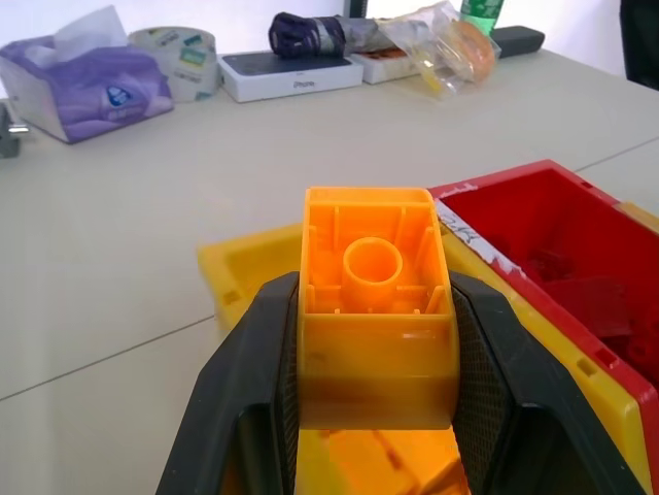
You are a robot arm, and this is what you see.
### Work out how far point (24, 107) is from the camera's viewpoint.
39.3 centimetres

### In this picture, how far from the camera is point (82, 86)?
37.8 centimetres

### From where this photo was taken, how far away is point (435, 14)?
60.9 centimetres

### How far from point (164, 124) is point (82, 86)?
8.1 centimetres

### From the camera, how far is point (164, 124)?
43.5 centimetres

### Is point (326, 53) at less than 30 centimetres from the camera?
nope

